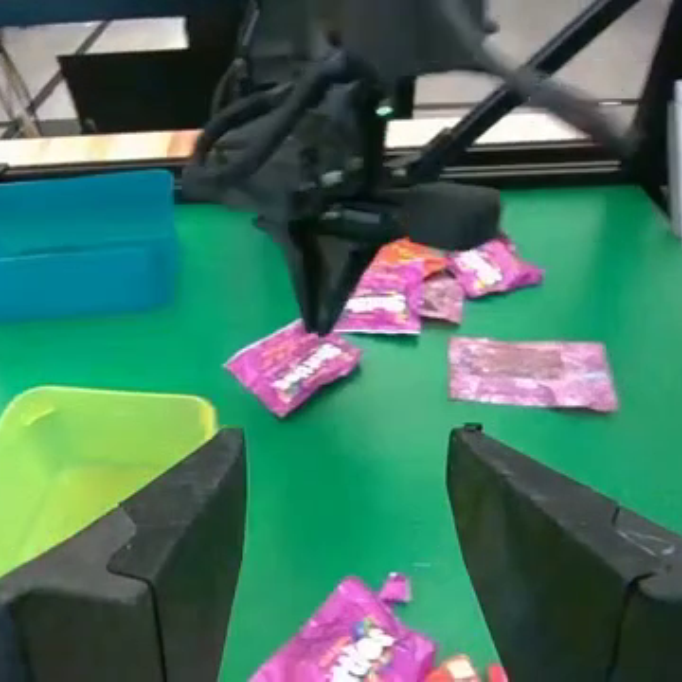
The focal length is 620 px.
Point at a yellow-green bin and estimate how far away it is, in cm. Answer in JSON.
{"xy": [84, 444], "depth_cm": 39.1}
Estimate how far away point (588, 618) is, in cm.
6.4
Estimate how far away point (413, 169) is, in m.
0.627
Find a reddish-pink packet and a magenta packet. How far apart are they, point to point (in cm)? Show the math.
Reddish-pink packet: pixel (298, 360), depth: about 45.6 cm
Magenta packet: pixel (535, 376), depth: about 43.6 cm
Gap in the image plane: about 16.9 cm
Depth gap = 45.6 - 43.6 = 2.0 cm
Total distance = sqrt(gap in the image plane^2 + depth gap^2) = sqrt(16.9^2 + 2.0^2) = 17.0 cm
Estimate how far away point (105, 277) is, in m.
0.491
